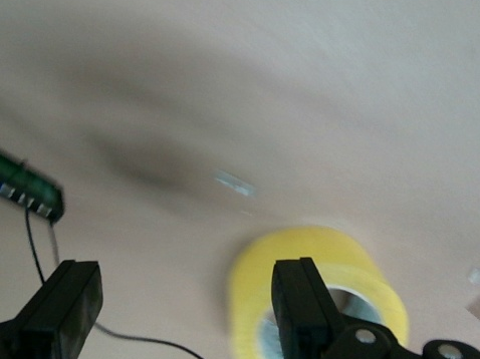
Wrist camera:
I need the approach-axis distance from the fingertips to the tape at (347, 270). Answer in m.
0.070 meters
Hey, is the hand aimed at the tape at (347, 270) to within about 0.05 meters?
no
